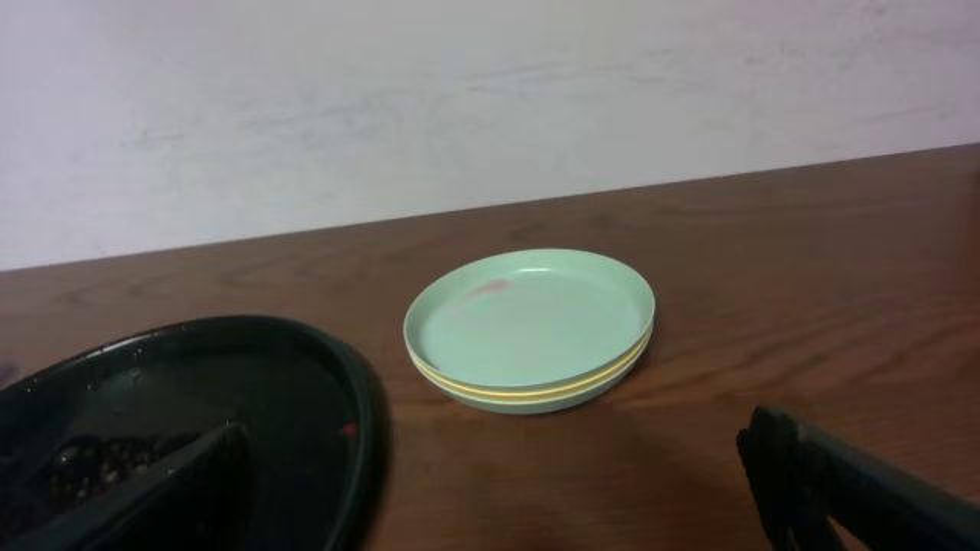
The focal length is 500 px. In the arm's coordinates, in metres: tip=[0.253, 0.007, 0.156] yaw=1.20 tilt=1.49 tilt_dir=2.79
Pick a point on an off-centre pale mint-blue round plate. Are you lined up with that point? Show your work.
Off-centre pale mint-blue round plate: at (525, 320)
Spot straight below the gripper: below the image
Offset right in the image: about 0.006 m
Offset up in the image: about 0.263 m
Image right, in the arm's axes = (cos(yaw), sin(yaw)) = (cos(1.20), sin(1.20)) = (0.362, 0.932)
Image up, in the arm's axes = (-sin(yaw), cos(yaw)) = (-0.932, 0.362)
Move = offset right * image right + offset up * image up = 0.006 * (0.362, 0.932) + 0.263 * (-0.932, 0.362) = (-0.243, 0.101) m
Goal = tip + move = (0.253, 0.007) + (-0.243, 0.101) = (0.010, 0.108) m
Distance to move = sqrt((-0.243)^2 + 0.101^2) = 0.263 m
Lined up (within 0.02 m)? 0.263 >= 0.02, so no
